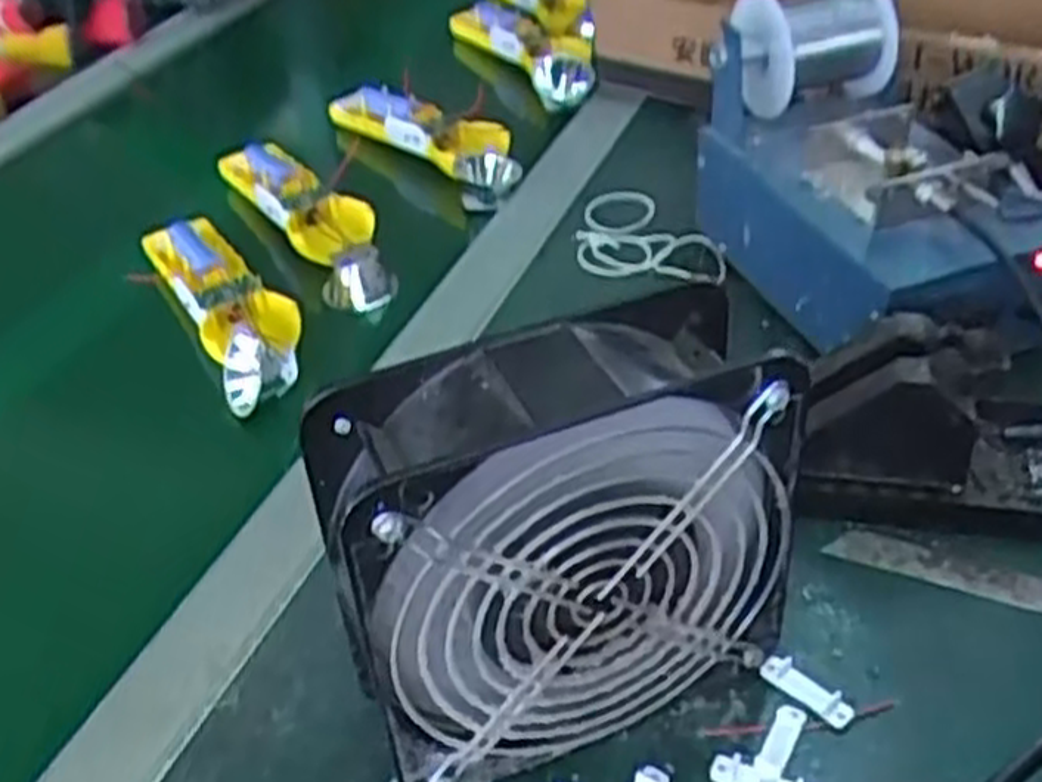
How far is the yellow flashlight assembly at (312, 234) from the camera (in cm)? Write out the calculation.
Edge pixels: (250, 142), (386, 305)
Real size ≈ 13.8 cm
Size in pixels = √((386 - 250)² + (305 - 142)²) = 212 px
Focal length ≈ 1090 px
Distance = focal length × real size / size in pixels = 1090 × 13.8 / 212 = 71.0 cm
